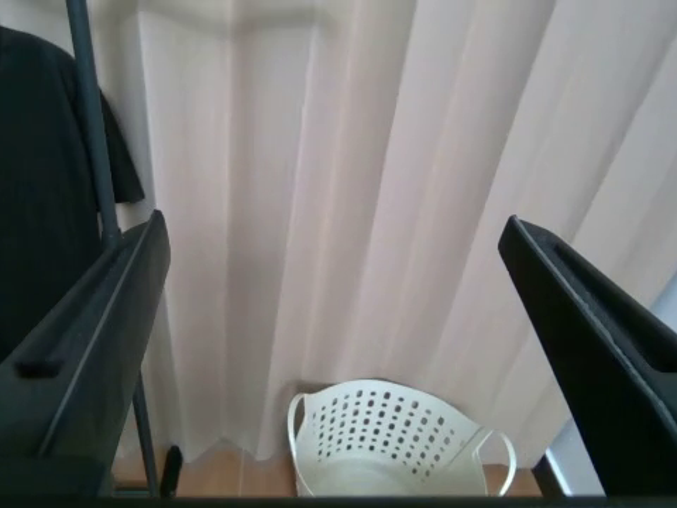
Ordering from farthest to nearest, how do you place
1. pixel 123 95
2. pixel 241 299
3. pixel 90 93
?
pixel 241 299 → pixel 123 95 → pixel 90 93

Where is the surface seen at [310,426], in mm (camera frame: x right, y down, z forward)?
(-61, 378, 988)

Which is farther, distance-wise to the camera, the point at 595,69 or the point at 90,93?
the point at 595,69

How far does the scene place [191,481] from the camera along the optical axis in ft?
3.640

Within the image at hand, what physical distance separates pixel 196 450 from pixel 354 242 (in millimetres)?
747

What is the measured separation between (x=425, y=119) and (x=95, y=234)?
1.689 ft

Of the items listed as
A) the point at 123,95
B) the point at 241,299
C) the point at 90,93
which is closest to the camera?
the point at 90,93

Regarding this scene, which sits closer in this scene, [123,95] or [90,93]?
[90,93]

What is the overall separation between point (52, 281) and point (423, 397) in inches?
31.75

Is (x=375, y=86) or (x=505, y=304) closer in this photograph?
(x=375, y=86)

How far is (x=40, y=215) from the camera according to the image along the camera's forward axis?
0.582 m

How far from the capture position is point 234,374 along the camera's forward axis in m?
1.032

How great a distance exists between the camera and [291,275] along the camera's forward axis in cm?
83.4

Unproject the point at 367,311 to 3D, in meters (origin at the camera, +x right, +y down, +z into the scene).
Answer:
(0.056, 0.114, 0.916)

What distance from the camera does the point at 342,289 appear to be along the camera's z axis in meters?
0.878

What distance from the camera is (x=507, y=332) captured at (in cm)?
97.1

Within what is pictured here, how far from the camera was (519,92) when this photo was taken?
687mm

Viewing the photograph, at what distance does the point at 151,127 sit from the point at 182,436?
79.7cm

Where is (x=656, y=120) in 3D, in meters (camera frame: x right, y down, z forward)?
(0.497, -0.209, 0.746)

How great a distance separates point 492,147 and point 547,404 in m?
0.716

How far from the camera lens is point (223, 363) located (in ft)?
3.374

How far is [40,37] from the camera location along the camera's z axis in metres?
0.562

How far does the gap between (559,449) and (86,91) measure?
135.6cm
